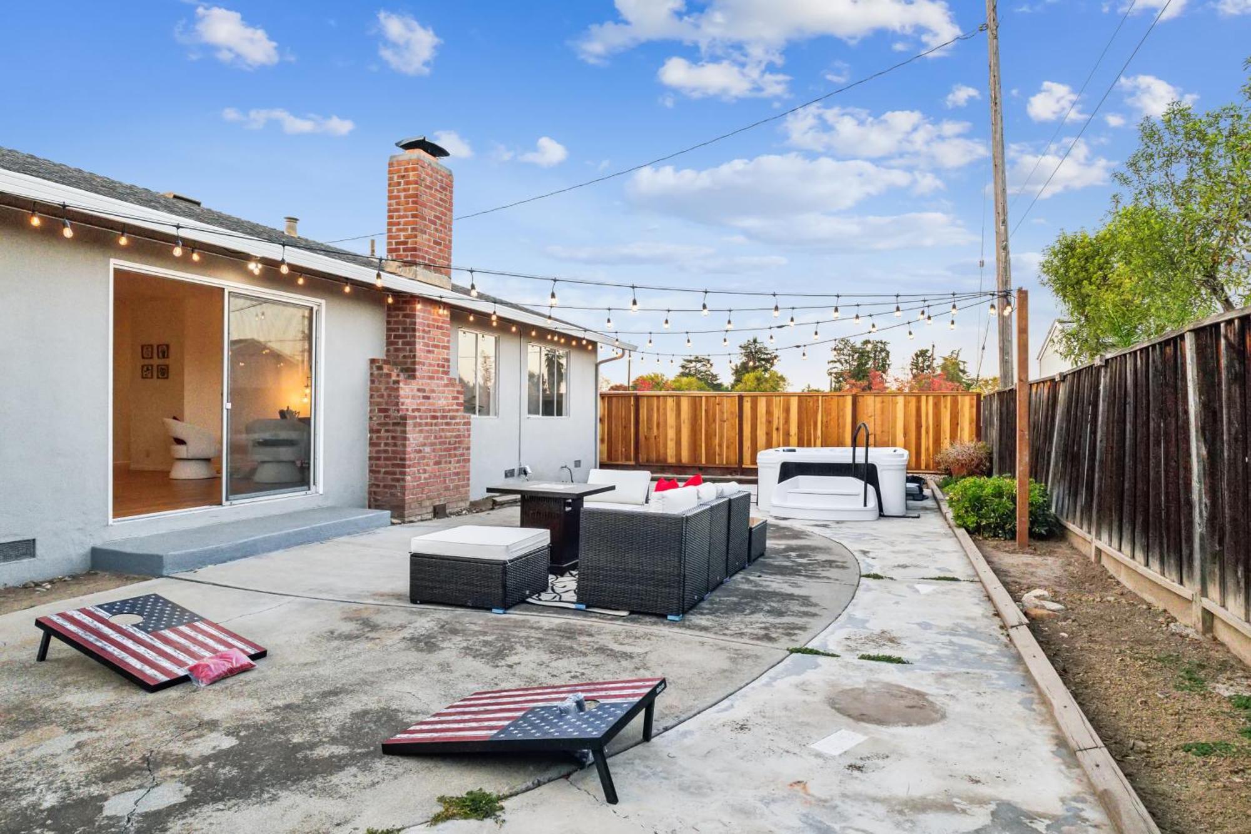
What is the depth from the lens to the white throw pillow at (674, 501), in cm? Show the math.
Edges: (649, 505), (698, 497)
Real size across the view: about 31.3 cm
Size in the image = sqrt((698 - 649)^2 + (505 - 497)^2) = 50 px
Focal length: about 730 px
Distance = focal length * real size / size in the image = 730 * 31.3 / 50 = 457.0 cm
